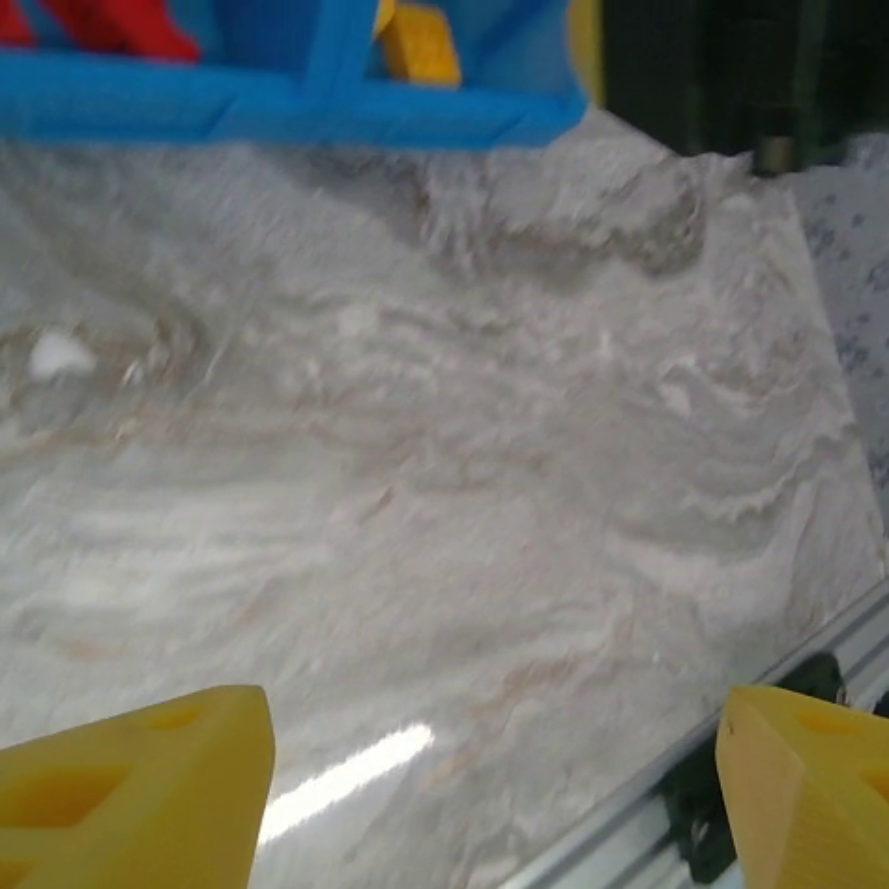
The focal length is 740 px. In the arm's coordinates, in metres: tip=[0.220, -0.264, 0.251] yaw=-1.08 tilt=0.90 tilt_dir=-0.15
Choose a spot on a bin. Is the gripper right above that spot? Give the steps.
Bin: pixel (253, 113)
Spot straight below the gripper: (127, 657)
Error right in the picture ≈ 0.014 m
Error up in the picture ≈ 0.209 m
Picture right, in the arm's axes = (cos(yaw), sin(yaw)) = (cos(-1.08), sin(-1.08)) = (0.471, -0.882)
Picture up, in the arm's axes = (-sin(yaw), cos(yaw)) = (0.882, 0.471)
Move = error right × picture right + error up × picture up = 0.014 × (0.471, -0.882) + 0.209 × (0.882, 0.471) = (0.191, 0.086) m
New position = tip + move = (0.220, -0.264) + (0.191, 0.086) = (0.411, -0.178) m
Length of the move = √(0.191² + 0.086²) = 0.209 m
Lined up (within 0.02 m)? 0.209 ≥ 0.02, so no
